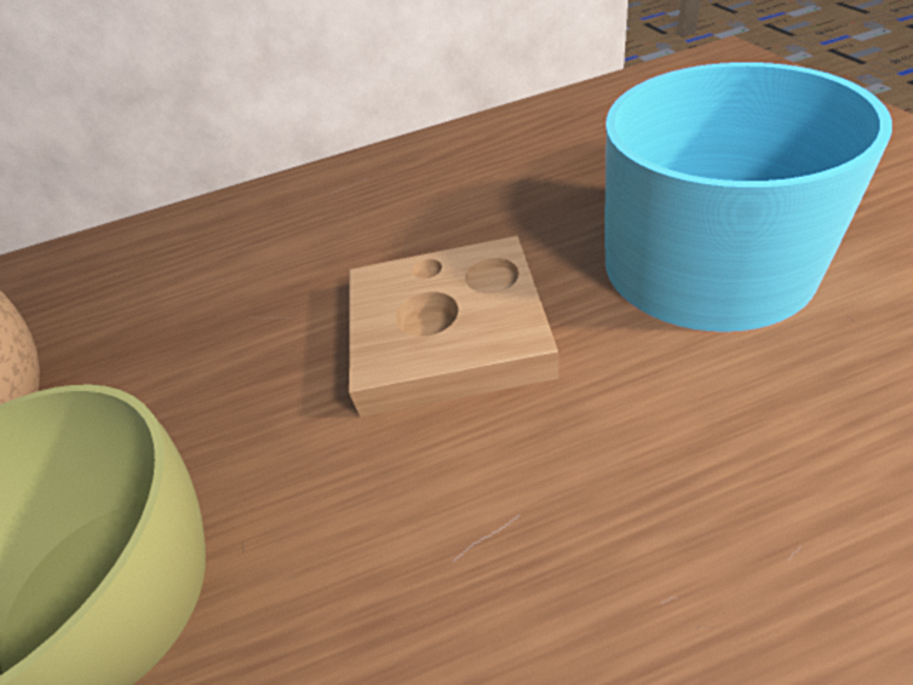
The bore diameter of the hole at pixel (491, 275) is 3cm.
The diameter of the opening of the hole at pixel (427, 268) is 2cm.
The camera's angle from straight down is 44°.
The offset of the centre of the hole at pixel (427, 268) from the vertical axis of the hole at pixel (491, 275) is 4cm.
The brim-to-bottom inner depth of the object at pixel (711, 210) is 9cm.
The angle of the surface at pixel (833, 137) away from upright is 2°.
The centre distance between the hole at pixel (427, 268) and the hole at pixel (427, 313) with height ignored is 4cm.
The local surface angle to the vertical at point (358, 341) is 90°.
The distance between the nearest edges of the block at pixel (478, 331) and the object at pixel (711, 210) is 5cm.
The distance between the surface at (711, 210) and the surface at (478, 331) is 13cm.
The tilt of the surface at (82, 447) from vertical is 14°.
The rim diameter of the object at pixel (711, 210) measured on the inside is 13cm.
